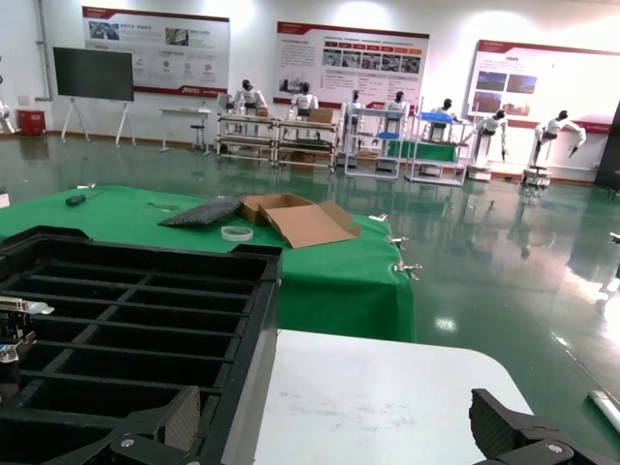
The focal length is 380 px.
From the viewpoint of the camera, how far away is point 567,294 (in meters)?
3.123

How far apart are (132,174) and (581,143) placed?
739.9 centimetres

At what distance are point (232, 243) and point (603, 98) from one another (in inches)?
310.06

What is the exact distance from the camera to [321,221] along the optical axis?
1222mm

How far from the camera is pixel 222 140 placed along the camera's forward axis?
681.7 cm

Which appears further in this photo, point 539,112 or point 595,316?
point 539,112

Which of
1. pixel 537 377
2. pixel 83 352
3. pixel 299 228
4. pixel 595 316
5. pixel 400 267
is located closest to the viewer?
pixel 83 352

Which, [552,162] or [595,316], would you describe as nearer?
[595,316]

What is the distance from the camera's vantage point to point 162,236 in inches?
40.57

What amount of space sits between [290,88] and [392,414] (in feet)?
22.949

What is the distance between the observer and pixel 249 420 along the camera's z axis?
1.094ft

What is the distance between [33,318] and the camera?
0.365 m

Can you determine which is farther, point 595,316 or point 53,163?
point 53,163

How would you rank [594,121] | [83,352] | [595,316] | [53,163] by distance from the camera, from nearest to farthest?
1. [83,352]
2. [595,316]
3. [53,163]
4. [594,121]

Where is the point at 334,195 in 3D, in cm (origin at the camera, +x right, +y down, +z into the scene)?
(30.9, -54.3, 518.9)

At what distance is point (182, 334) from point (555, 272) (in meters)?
3.977

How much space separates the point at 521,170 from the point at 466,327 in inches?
214.59

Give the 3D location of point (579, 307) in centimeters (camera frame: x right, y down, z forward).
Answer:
(207.0, 56.1, 290.2)

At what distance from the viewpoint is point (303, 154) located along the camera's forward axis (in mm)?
6907

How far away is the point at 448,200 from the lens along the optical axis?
5.663m

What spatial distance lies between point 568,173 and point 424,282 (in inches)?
217.32

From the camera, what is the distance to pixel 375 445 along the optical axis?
0.420 metres

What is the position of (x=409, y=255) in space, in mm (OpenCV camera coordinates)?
(914, 190, 3573)
